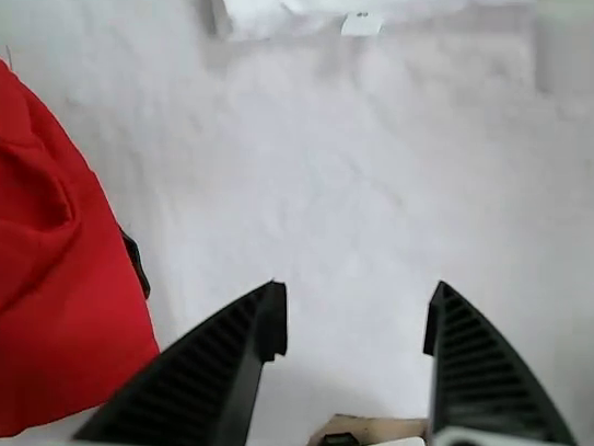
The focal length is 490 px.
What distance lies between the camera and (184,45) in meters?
0.23

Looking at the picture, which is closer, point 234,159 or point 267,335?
point 267,335

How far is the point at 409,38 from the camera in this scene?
0.718ft

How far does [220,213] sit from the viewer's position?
0.794 feet

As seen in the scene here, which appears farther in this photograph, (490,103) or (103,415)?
(490,103)

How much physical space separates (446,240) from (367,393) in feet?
0.29

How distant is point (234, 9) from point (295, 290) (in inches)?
5.26

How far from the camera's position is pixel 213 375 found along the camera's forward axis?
97mm

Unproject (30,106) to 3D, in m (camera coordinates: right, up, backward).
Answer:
(-0.109, 0.047, -0.205)

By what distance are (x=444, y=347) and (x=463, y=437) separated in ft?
0.09

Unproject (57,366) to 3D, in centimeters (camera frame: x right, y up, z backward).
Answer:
(-10.4, -6.2, -21.7)

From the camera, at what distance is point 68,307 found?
21.1 cm

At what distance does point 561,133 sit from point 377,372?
143mm

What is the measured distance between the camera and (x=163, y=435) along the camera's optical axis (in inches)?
3.27

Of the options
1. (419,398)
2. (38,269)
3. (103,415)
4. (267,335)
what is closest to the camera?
(103,415)

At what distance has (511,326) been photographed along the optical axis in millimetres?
239

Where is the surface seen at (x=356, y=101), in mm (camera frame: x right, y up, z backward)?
(27, 56, -226)

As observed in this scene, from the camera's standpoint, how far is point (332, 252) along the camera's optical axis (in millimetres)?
241

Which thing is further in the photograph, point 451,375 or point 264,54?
point 264,54

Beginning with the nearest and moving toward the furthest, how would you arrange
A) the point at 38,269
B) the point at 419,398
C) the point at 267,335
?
the point at 267,335 → the point at 38,269 → the point at 419,398

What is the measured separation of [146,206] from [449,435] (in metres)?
0.20

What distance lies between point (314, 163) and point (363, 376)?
0.363 ft

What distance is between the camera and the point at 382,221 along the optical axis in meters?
0.24
